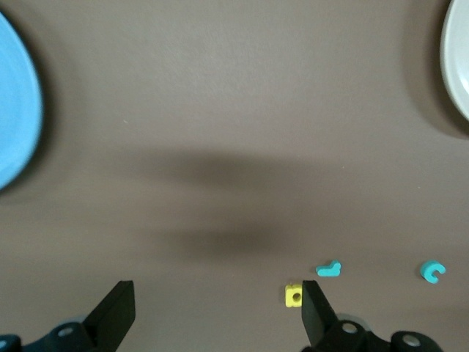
Quick one: lateral offset from the jaws to the blue plate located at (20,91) in m? Roughly is fine.
left: 0.18 m
Camera frame question: should the TCP go up or down to point at the blue plate?
up
What's the approach distance from the fingertips to the blue plate in m? Roughly is fine.
0.10 m
